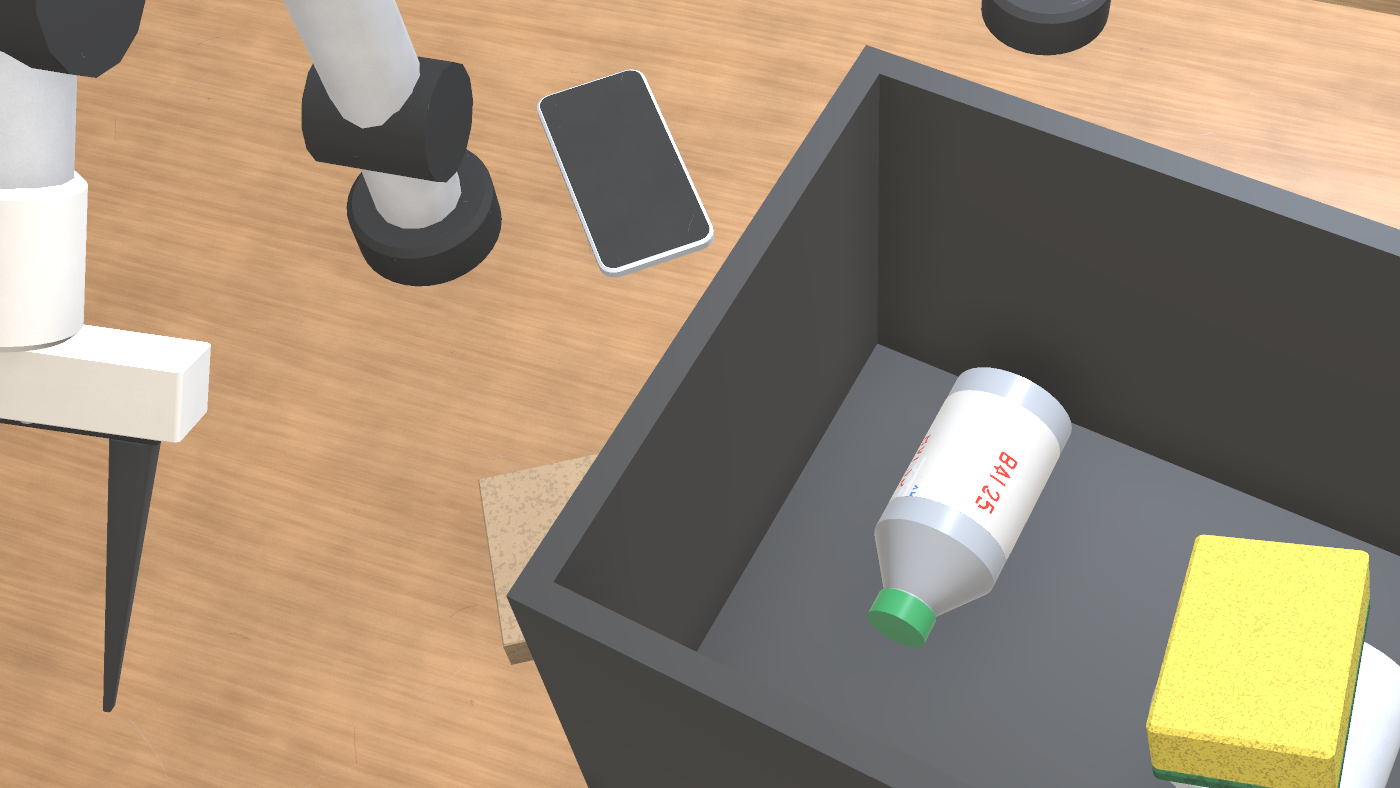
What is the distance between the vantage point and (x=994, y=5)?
3.355 ft

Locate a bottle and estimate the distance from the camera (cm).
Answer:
[964,499], 81.0 cm

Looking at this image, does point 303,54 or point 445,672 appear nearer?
point 445,672

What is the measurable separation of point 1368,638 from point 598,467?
1.335 feet

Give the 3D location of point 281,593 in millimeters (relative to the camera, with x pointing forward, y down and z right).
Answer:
(889, 104, -217)

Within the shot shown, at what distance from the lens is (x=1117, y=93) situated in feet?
3.333

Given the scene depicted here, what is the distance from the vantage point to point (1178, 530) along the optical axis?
862mm

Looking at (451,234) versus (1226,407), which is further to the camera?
(451,234)

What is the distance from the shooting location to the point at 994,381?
84.4cm

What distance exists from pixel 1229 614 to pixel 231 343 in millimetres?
567

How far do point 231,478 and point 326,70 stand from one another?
23.1 centimetres

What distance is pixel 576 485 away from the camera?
879mm

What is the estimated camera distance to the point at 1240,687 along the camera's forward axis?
0.679 m

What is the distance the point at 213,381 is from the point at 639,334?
241 mm

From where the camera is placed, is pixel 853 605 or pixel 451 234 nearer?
pixel 853 605

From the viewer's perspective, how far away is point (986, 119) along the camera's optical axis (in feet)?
2.423

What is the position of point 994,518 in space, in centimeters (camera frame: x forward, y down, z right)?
(81.2, 5.9, 14.0)

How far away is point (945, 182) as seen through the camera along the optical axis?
0.789m

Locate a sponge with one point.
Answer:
(1261, 666)
